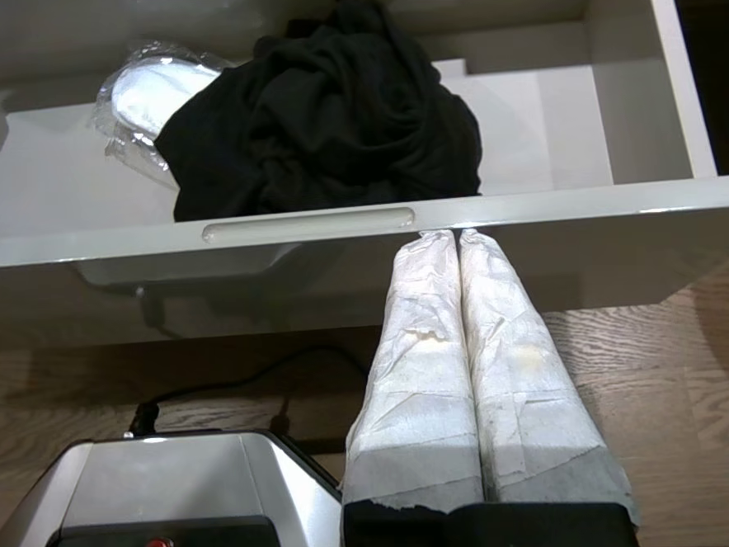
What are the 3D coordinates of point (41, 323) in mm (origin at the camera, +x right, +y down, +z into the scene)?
(-269, 42, 468)

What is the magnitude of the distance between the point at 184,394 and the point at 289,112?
2.170 ft

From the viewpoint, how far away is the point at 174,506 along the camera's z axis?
0.622m

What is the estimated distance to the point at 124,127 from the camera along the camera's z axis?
1.896 ft

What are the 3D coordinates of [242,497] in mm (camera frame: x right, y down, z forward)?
(-136, 255, 611)

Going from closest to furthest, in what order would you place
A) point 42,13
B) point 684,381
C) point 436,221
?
point 436,221 < point 42,13 < point 684,381

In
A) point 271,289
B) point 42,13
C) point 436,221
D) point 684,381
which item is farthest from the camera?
point 684,381

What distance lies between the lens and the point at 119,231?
33.5 centimetres

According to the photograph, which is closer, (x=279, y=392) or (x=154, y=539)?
(x=154, y=539)

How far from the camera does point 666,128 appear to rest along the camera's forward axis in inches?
14.69

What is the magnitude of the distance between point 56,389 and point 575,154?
36.86 inches

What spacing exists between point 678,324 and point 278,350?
666 mm

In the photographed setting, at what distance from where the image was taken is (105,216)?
0.592m

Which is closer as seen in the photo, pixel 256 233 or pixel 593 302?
pixel 256 233

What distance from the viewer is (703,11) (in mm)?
973

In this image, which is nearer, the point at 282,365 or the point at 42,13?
the point at 42,13

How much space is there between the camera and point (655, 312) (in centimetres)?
83.3

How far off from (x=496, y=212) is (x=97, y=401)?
2.904ft

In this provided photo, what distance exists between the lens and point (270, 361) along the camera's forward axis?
924mm

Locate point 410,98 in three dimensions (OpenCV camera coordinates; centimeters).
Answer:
(3.7, -13.5, 41.3)

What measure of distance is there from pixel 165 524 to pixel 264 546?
0.117 meters

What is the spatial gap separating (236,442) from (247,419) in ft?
0.929

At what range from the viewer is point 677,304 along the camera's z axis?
2.730 ft
